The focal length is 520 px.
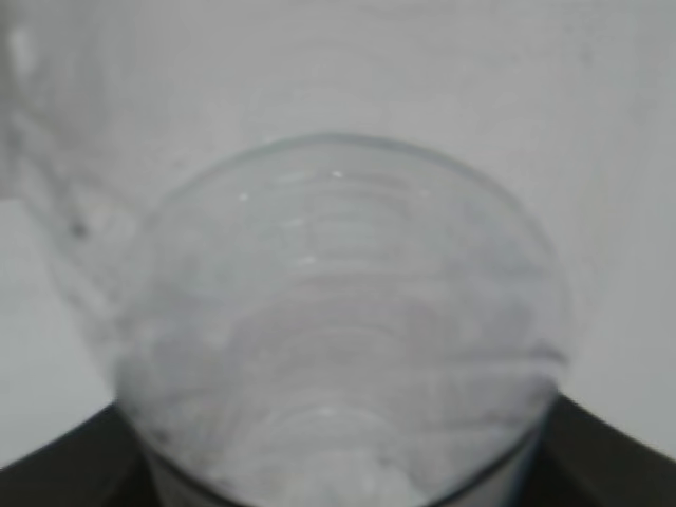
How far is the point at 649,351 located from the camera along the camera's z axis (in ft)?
1.103

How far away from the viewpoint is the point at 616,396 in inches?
13.86

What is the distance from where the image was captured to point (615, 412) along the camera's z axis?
0.354 m

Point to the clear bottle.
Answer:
(339, 318)

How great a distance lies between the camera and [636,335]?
1.115 ft
